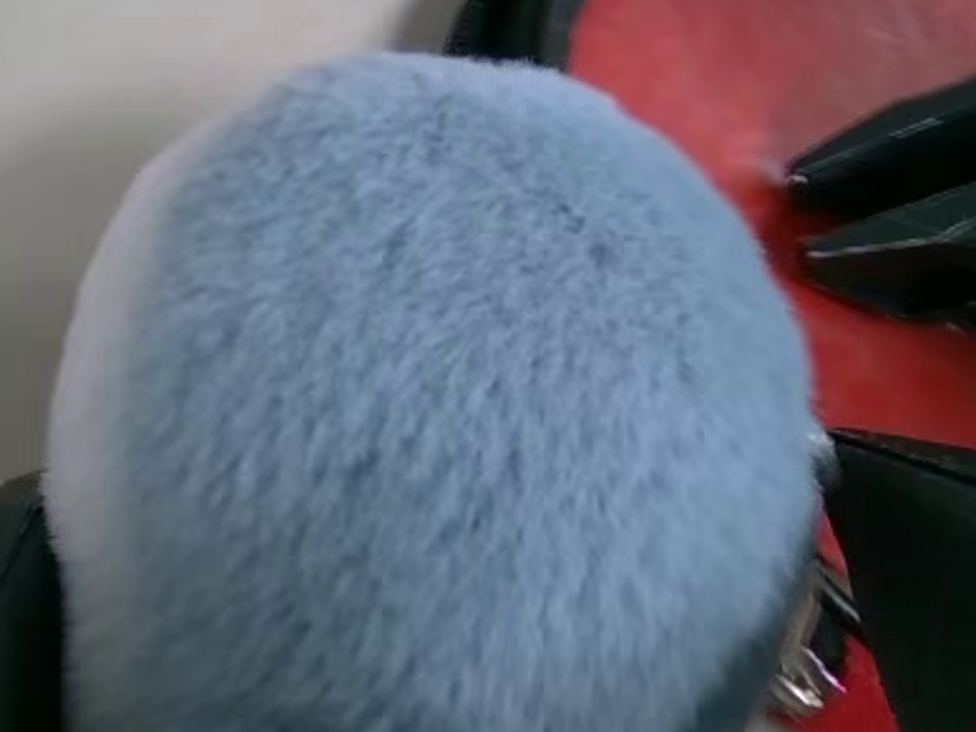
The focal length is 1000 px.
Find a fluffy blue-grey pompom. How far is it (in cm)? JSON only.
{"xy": [433, 484], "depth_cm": 6.4}
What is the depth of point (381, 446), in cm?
6.4
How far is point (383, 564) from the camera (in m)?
0.06
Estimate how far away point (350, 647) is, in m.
0.06
